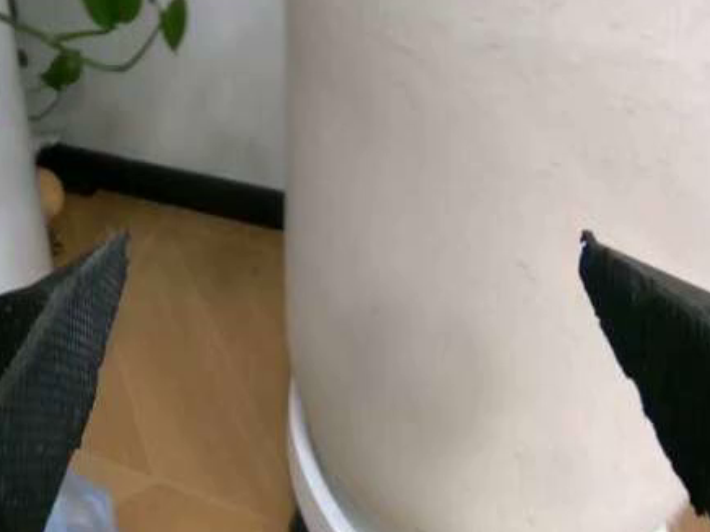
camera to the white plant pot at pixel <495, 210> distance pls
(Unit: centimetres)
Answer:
27.9 cm
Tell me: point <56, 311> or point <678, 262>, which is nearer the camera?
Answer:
Point <56, 311>
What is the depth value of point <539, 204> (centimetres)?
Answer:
27.0 cm
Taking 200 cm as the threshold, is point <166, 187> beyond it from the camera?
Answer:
No
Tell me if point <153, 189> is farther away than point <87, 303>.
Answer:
Yes
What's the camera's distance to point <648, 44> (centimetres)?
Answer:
23.0 cm
